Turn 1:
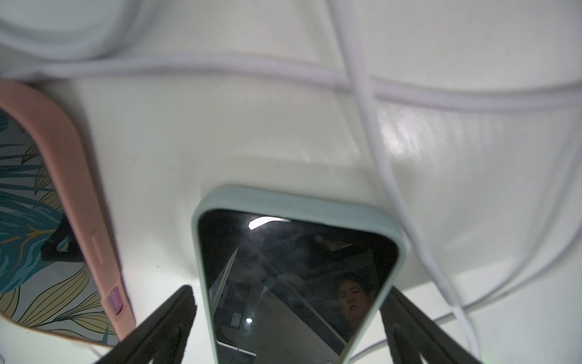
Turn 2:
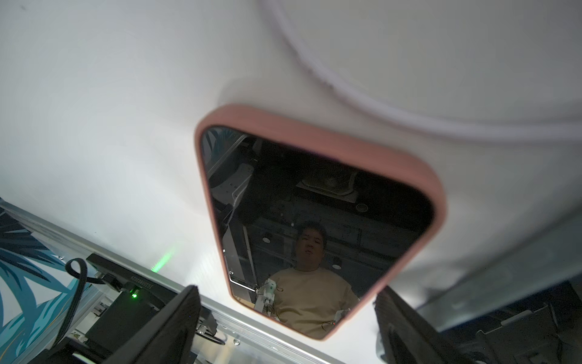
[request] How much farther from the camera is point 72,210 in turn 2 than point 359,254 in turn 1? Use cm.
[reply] 12.4cm
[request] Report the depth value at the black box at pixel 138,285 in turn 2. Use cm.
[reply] 24.3cm
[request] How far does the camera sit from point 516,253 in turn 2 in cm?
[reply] 6.1cm
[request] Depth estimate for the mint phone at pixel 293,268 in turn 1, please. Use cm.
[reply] 7.6cm
